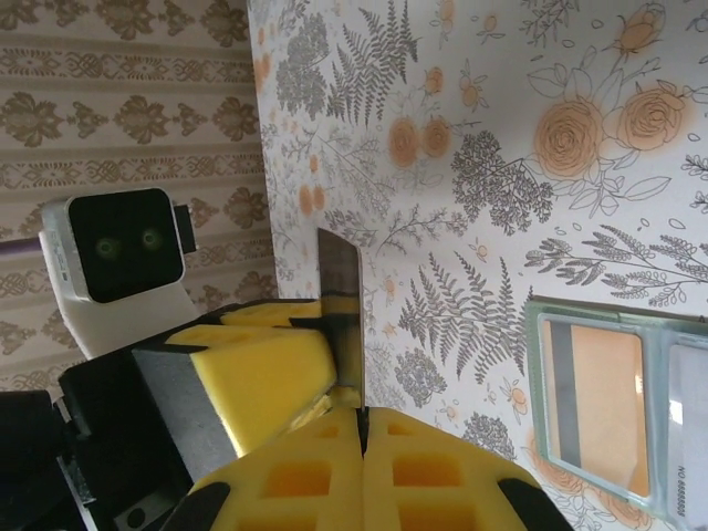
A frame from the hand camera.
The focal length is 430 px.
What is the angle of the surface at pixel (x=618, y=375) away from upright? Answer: around 88 degrees
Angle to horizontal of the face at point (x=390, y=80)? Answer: around 0 degrees
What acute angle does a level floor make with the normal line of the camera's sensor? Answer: around 28 degrees
